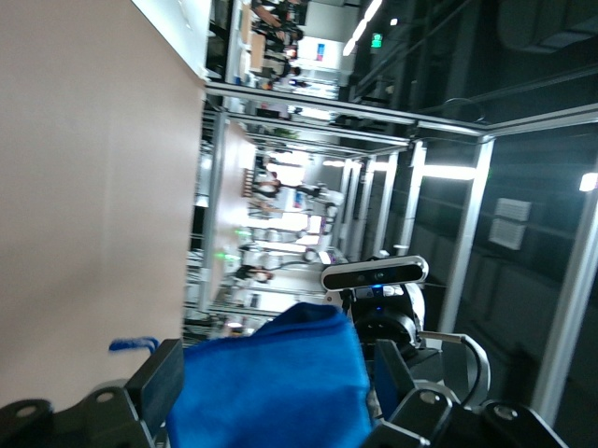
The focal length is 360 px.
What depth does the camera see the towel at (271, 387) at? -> 17.8 cm
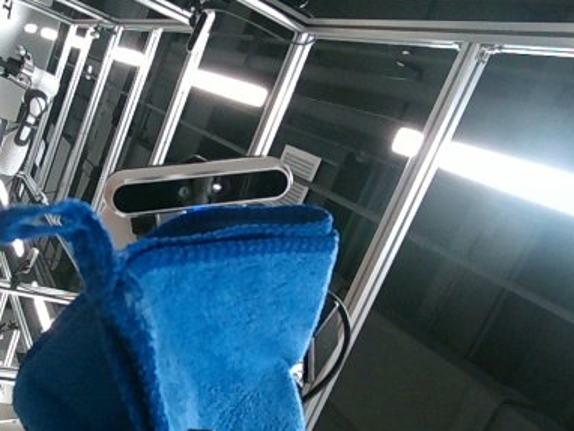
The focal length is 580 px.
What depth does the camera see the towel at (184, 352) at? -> 14.8 cm
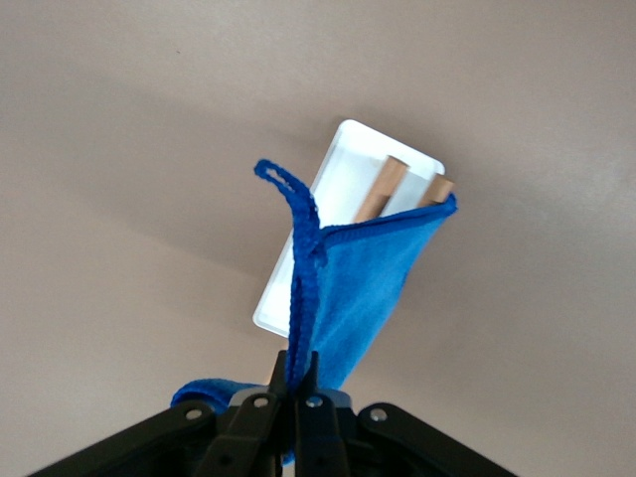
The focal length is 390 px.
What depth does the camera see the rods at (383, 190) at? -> 24.0 cm
